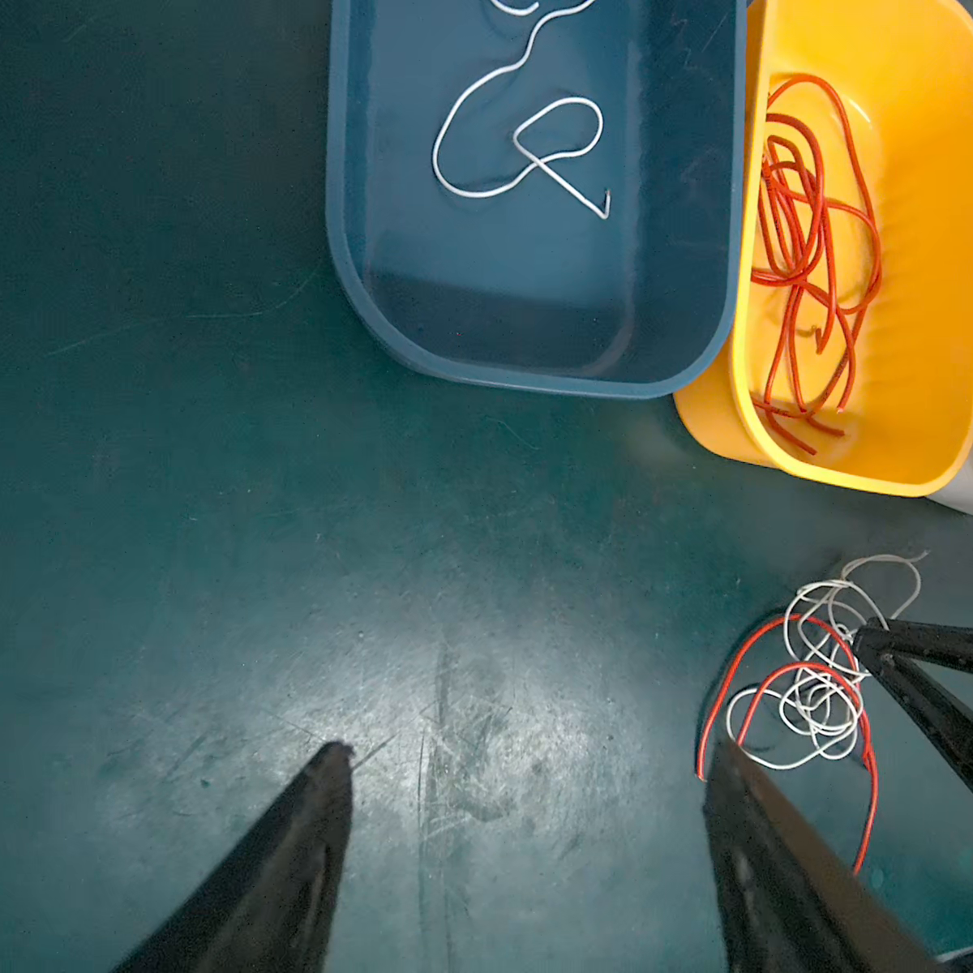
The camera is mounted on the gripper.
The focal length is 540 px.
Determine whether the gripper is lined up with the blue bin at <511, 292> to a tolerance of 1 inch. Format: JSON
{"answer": false}
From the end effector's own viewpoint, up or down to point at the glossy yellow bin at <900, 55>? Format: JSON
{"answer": "up"}
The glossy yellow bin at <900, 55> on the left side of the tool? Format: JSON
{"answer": false}
